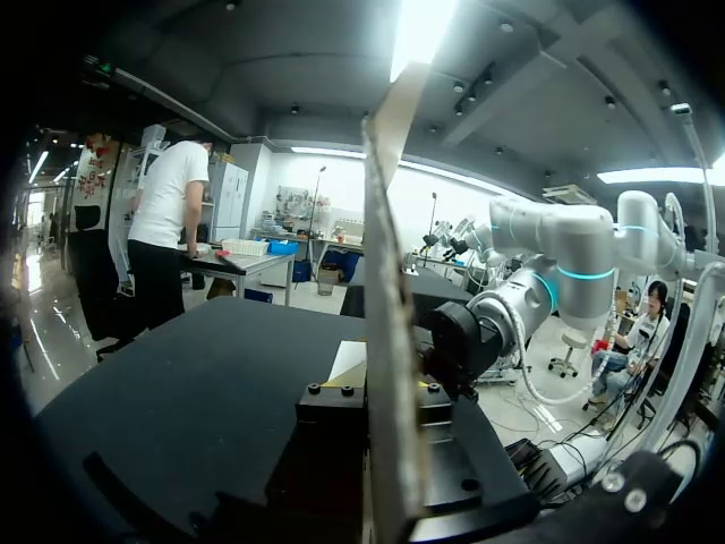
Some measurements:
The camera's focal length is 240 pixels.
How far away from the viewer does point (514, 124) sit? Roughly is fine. Roughly 2.66 metres from the viewpoint.
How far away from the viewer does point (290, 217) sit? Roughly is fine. Roughly 4.46 metres from the viewpoint.
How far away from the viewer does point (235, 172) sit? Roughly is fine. Roughly 3.13 metres from the viewpoint.
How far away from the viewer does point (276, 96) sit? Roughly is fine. Roughly 2.91 metres from the viewpoint.
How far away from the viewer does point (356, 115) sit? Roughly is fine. Roughly 3.60 metres from the viewpoint.
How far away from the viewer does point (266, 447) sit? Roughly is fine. Roughly 0.22 metres from the viewpoint.
